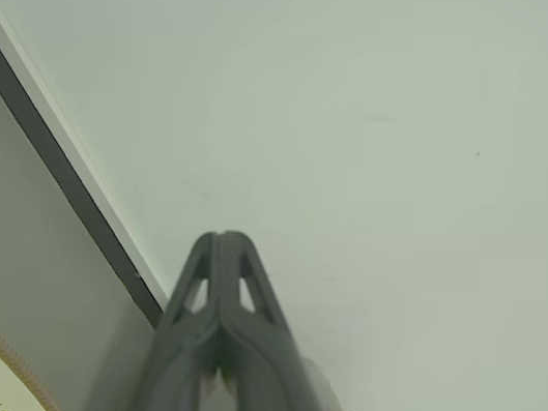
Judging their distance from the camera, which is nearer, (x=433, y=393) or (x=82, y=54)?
(x=82, y=54)

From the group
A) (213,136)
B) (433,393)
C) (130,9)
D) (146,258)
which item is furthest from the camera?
(433,393)

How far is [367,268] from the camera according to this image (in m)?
0.794

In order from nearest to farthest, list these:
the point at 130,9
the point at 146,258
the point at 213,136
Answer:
the point at 130,9
the point at 213,136
the point at 146,258

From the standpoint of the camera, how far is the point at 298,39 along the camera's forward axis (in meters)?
0.602

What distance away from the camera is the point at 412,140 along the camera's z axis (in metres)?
0.671

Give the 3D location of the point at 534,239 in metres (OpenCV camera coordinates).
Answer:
(0.369, 0.050, 0.751)

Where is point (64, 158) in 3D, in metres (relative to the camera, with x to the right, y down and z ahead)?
(-0.295, -0.067, 0.685)

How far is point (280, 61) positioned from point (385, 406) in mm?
710

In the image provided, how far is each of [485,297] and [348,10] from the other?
19.58 inches

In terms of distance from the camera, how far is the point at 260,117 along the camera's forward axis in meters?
0.657

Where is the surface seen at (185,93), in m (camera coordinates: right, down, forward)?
(-0.112, -0.142, 0.638)

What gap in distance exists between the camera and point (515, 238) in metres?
0.750

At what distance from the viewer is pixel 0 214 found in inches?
24.33

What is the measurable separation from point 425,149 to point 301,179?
0.535 ft

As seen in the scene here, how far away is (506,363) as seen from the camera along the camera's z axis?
35.41 inches

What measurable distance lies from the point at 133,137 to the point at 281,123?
0.202m

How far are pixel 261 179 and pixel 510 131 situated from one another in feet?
1.047

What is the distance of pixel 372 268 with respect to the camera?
0.794m

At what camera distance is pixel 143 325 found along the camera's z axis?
0.878 meters

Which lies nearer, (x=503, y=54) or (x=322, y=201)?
(x=503, y=54)

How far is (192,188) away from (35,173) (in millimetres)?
229

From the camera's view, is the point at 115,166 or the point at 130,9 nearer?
the point at 130,9
